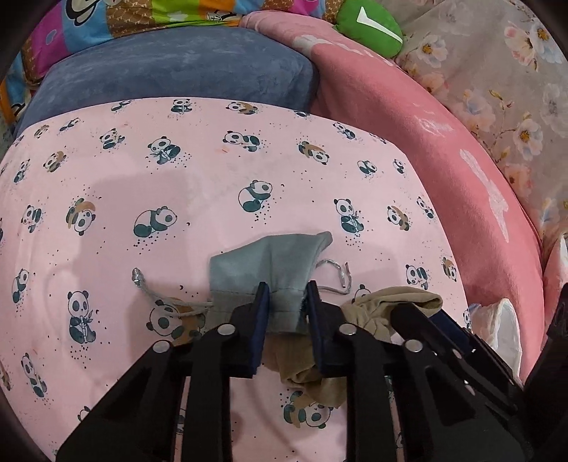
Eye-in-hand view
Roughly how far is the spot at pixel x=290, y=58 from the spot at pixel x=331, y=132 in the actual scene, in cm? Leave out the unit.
34
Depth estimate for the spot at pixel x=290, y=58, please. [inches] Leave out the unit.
16
